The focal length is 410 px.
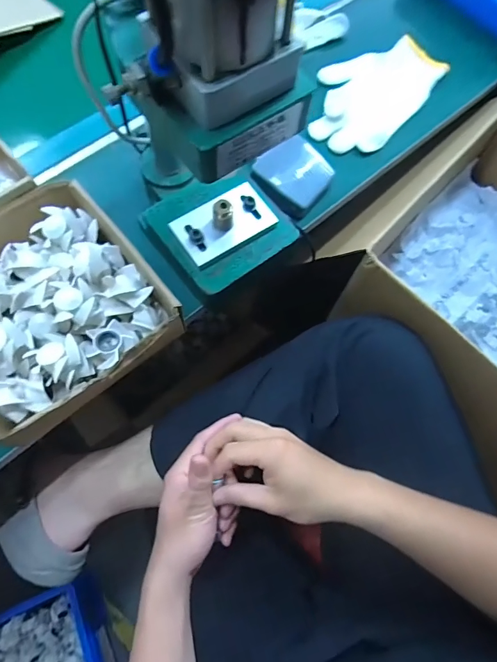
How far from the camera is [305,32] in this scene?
58.8 cm

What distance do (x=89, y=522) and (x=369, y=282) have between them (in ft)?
1.483

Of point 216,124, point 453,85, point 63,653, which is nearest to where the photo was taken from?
point 216,124

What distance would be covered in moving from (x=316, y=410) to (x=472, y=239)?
43.1 centimetres

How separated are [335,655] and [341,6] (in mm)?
876

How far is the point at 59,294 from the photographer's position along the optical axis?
365 millimetres

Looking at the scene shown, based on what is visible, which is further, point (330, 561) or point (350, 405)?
point (330, 561)

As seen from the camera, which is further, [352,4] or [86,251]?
[352,4]

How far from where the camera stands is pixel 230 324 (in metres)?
1.155

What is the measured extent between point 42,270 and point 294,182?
0.970ft

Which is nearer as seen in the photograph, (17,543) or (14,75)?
(17,543)

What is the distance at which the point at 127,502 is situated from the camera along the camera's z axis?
1.621ft

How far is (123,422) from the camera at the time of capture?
3.299 ft

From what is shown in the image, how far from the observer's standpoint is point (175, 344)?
113.0 cm

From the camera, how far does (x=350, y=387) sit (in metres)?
0.424

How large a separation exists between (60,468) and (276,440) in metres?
0.330

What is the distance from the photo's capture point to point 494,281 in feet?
2.087

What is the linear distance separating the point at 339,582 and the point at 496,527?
21.1 cm

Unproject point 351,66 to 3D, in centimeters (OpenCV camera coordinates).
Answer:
(14.8, -38.0, 58.2)

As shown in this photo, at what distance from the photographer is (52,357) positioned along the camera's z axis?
0.359 metres

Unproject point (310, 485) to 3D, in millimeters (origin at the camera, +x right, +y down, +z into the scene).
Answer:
(55, 139, 363)

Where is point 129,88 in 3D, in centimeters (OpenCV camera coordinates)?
(-7.1, -14.5, 24.2)

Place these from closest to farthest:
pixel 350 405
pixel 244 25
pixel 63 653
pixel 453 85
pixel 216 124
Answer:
pixel 244 25 < pixel 216 124 < pixel 350 405 < pixel 453 85 < pixel 63 653
